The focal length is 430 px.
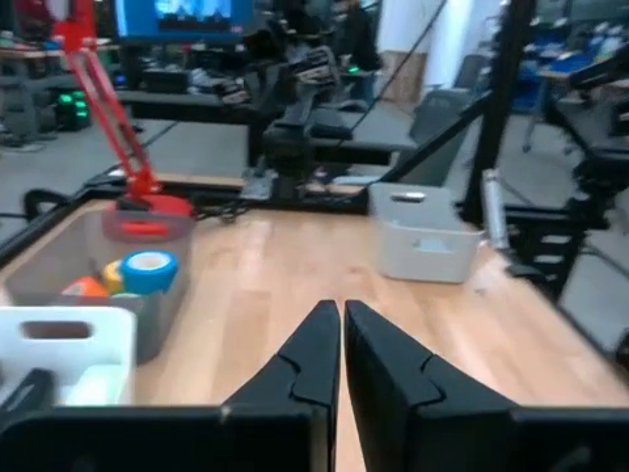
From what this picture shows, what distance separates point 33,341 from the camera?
0.340m

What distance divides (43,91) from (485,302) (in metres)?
4.887

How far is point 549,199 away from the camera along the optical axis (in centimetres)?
340.6

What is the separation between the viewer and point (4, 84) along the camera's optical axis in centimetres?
378.0

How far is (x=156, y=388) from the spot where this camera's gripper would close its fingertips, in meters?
0.326

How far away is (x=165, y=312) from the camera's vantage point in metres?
0.413

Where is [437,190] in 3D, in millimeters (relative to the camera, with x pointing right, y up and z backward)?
(208, 77, -730)

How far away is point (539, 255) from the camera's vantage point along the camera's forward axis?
0.845m

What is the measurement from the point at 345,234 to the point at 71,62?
48.3 cm

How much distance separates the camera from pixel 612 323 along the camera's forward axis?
2.061 m

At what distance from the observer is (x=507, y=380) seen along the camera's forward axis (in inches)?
16.76

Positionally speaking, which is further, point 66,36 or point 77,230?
point 66,36

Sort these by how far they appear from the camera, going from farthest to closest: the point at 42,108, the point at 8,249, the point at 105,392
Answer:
the point at 42,108, the point at 8,249, the point at 105,392

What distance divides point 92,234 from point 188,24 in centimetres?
85.6

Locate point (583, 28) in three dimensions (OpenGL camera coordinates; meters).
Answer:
(2.919, 2.255, -4.686)

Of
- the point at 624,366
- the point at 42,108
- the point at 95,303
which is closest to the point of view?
the point at 95,303

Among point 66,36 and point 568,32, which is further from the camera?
point 568,32

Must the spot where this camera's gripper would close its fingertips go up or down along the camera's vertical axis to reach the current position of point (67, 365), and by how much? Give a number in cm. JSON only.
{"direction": "down", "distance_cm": 8.9}

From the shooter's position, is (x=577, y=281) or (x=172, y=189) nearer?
(x=172, y=189)

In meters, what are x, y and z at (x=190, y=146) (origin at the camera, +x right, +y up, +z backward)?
(-1.209, 0.874, -4.098)

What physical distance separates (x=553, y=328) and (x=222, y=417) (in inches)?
22.58

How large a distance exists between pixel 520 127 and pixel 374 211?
5.427 m

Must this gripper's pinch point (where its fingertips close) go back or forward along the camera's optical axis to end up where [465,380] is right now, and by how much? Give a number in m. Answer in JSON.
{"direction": "back", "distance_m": 0.044}

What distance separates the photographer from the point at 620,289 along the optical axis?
2.361 m

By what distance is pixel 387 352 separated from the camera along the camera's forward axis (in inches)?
3.00

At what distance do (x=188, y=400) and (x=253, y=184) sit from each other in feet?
1.767

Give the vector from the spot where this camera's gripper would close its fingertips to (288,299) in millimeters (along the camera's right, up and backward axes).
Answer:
(-38, -59, -417)
